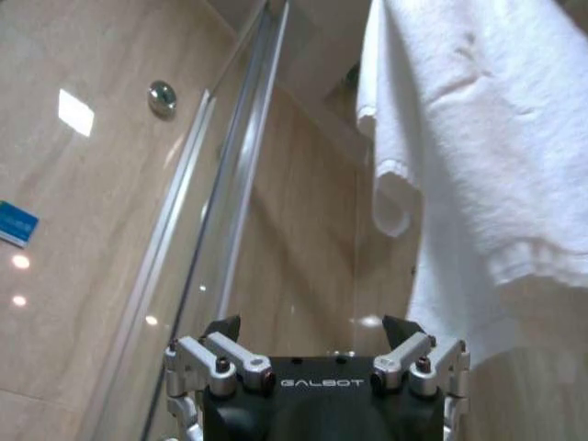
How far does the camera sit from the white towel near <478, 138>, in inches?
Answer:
9.0
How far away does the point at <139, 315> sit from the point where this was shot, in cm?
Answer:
72.1
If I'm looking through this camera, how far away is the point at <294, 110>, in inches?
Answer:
55.9
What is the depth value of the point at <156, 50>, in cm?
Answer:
100.9
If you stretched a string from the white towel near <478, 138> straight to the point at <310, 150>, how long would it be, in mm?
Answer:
1221
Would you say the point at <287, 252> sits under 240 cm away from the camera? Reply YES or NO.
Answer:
YES.
